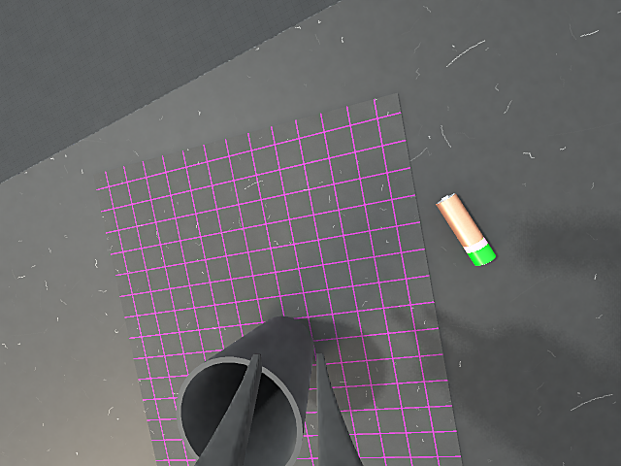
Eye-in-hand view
Q1. Along the gripper's axis, how far is the battery at (466, 230) ahead of the jaws, in cm?
A1. approx. 9 cm

Q2. how much distance between gripper fingers and the cup at (272, 409)
Answer in cm.
A2. approx. 11 cm

Q3. Where do I need to move, side to side and up and down, to be pointing at the battery at (466, 230), in cm?
A3. right 11 cm, then up 2 cm

Q4. As the gripper's camera sees it, which way, up or down, to aim at pixel (287, 217)?
A4. up

Q5. 9 cm forward along the gripper axis — would that still leave it short of pixel (332, 40)? Write 1 for yes and 0 for no.
A5. 1

Q6. Looking at this frame, should the TCP go left to align with pixel (332, 40)? Write 1 for yes and 0 for no.
A6. 0

Q7. To center pixel (238, 74) on the gripper's axis, what sideways and vertical motion is required, in cm?
A7. left 5 cm, then up 12 cm

Q8. please estimate depth for pixel (287, 217)
Answer in cm.
A8. approx. 23 cm

